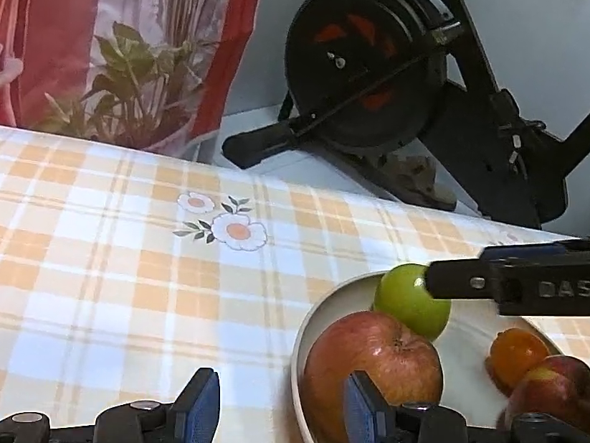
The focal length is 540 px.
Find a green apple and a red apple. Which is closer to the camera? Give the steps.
Green apple: at (398, 295), depth ≈ 29.1 cm
Red apple: at (375, 344), depth ≈ 22.7 cm
Depths: 22.7 < 29.1
Closer to the camera: red apple
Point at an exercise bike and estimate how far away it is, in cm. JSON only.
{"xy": [367, 42], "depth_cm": 125.1}
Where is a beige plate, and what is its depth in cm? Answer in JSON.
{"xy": [474, 321], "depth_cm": 33.5}
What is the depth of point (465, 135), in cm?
120.9
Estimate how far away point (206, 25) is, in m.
0.82
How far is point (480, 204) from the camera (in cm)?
125.9
